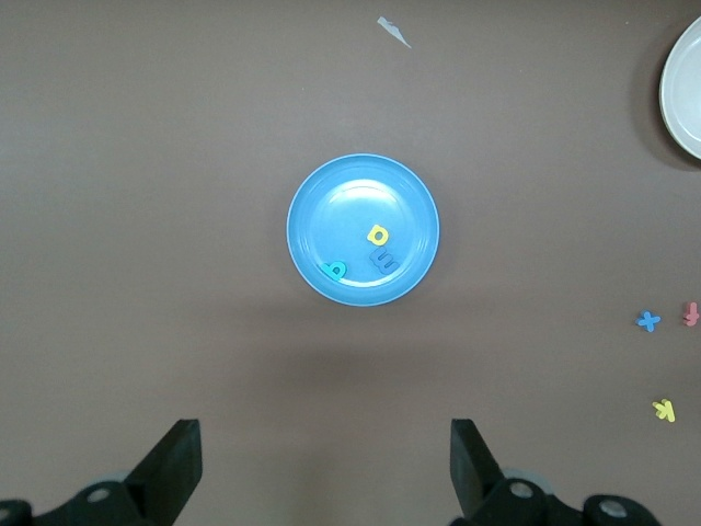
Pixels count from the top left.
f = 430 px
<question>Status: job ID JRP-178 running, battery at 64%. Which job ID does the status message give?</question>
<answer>JRP-178</answer>
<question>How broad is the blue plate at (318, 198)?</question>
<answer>19.9 cm.</answer>
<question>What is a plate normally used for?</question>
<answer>Serving or holding food</answer>
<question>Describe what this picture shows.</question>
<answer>A blue plate holding small colourful letters sits on a plain brownish-grey surface, with more small coloured pieces and part of a white dish at the right and two dark gripper fingers at the bottom.</answer>
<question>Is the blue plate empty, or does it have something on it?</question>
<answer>It has a few small foam letters on it.</answer>
